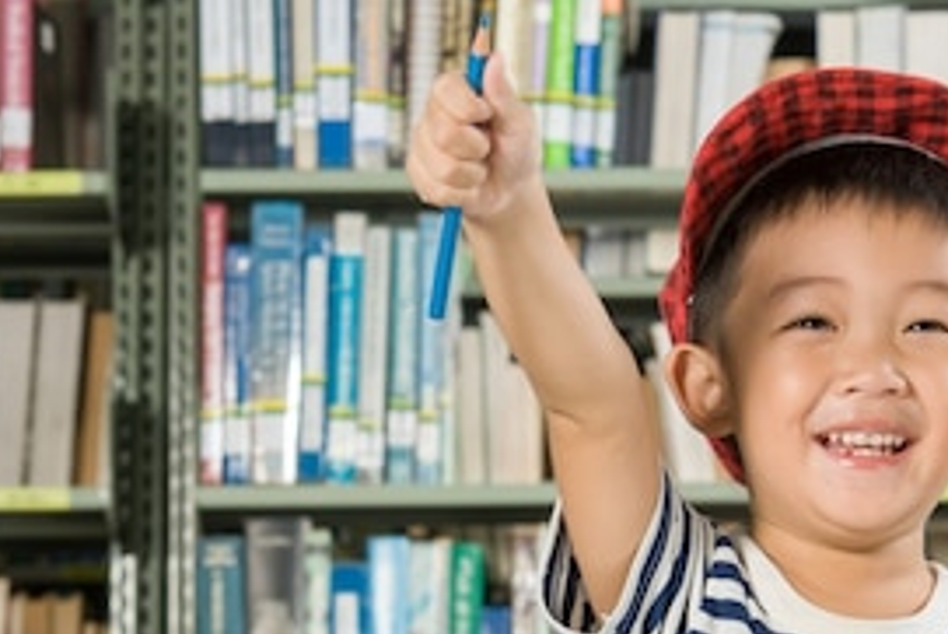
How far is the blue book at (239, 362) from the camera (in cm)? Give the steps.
Edge pixels: (239, 242), (236, 483)
True size ≈ 30.9 cm
Size in pixels = √((239 − 236)² + (483 − 242)²) = 241 px
Focal length ≈ 2570 px
Depth = focal length × true size ÷ size in pixels = 2570 × 30.9 ÷ 241 = 329.5 cm
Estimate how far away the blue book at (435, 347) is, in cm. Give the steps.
Edge pixels: (442, 213), (427, 484)
True size ≈ 34.8 cm
Size in pixels = √((442 − 427)² + (484 − 213)²) = 271 px
Depth = focal length × true size ÷ size in pixels = 2570 × 34.8 ÷ 271 = 330.0 cm
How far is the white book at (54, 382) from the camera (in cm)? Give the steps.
Edge pixels: (63, 300), (48, 486)
True size ≈ 24.6 cm
Size in pixels = √((63 − 48)² + (486 − 300)²) = 187 px
Depth = focal length × true size ÷ size in pixels = 2570 × 24.6 ÷ 187 = 338.1 cm
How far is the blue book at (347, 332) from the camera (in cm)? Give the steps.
Edge pixels: (349, 213), (341, 481)
True size ≈ 34.3 cm
Size in pixels = √((349 − 341)² + (481 − 213)²) = 268 px
Depth = focal length × true size ÷ size in pixels = 2570 × 34.3 ÷ 268 = 328.9 cm
